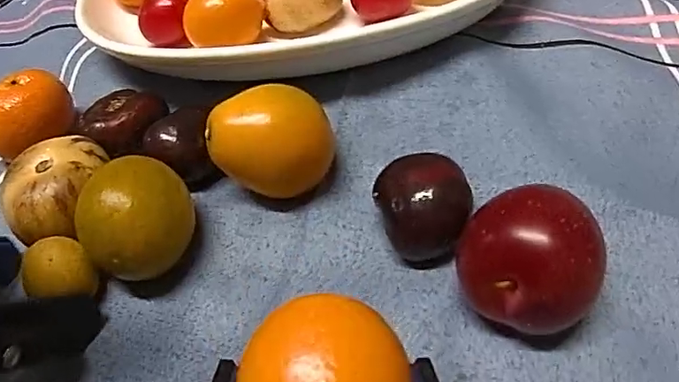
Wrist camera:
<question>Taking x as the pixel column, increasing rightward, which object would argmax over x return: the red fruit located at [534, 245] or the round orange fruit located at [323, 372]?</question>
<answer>the red fruit</answer>
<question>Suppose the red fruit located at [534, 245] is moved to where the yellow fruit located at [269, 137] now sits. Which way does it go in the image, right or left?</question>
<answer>left</answer>
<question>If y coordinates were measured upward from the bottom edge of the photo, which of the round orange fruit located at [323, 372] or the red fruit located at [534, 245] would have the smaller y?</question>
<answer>the round orange fruit</answer>
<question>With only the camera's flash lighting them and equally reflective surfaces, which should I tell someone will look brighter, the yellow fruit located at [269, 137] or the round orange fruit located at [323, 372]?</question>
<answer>the round orange fruit</answer>
